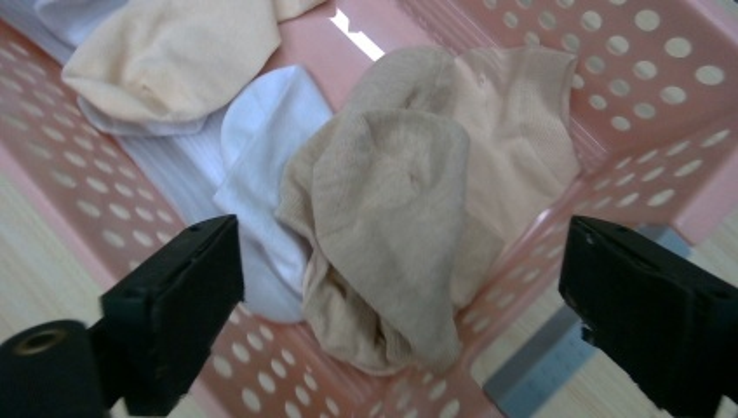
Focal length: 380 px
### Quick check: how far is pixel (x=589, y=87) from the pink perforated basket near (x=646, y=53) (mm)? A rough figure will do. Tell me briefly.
Somewhere around 34 millimeters.

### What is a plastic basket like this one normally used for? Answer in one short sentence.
It is normally used for storing or carrying small household items.

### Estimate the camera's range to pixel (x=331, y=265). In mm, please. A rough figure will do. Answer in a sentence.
It's about 164 millimeters away.

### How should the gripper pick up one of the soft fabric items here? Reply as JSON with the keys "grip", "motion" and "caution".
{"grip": "pinch a raised fold of the fabric", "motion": "lift slowly straight up", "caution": "avoid catching the neighbouring items or the basket wall"}

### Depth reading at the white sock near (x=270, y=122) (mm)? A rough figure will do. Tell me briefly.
181 millimeters or so.

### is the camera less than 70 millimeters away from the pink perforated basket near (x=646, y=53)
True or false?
False.

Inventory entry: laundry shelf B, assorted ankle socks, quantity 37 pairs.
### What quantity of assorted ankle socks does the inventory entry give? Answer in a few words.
37 pairs

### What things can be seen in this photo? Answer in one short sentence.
There is a pink plastic basket with holes holding several pale socks, with black gripper jaws at the edges and a light wood-look surface underneath.

